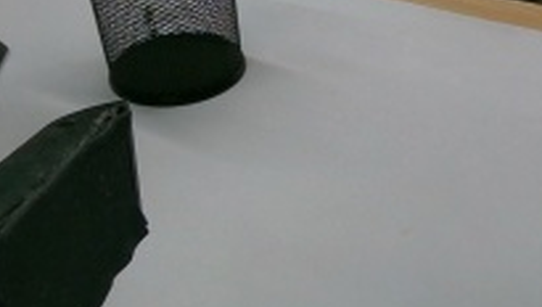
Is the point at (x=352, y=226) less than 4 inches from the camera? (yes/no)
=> No
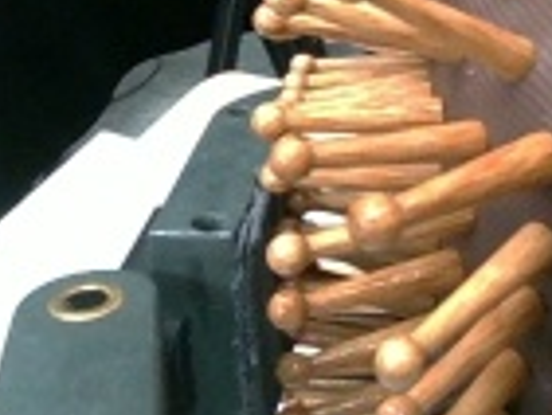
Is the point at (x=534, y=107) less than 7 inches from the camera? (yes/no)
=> Yes
